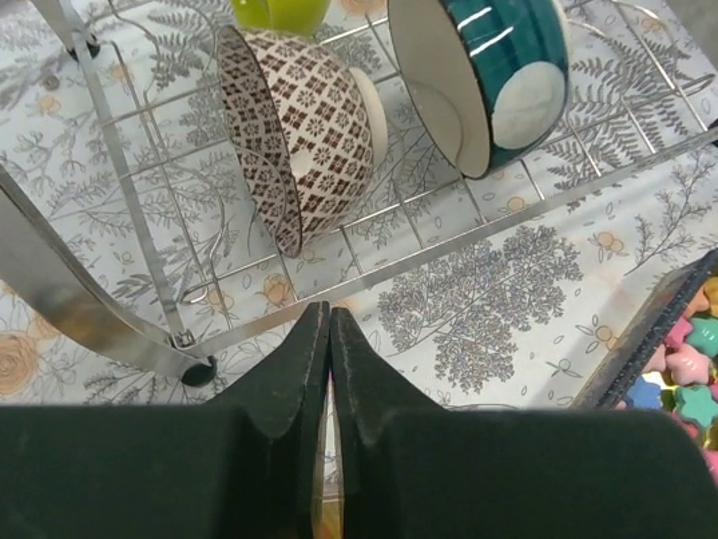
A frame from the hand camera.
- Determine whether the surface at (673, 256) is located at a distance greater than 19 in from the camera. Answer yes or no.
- No.
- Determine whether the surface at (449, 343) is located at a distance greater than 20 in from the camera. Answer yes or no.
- No.
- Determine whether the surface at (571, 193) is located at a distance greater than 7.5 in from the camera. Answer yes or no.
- Yes.
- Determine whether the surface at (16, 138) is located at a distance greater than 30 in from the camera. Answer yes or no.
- No.
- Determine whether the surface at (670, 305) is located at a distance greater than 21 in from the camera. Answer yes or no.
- No.
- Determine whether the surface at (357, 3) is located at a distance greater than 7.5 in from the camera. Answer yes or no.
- Yes.
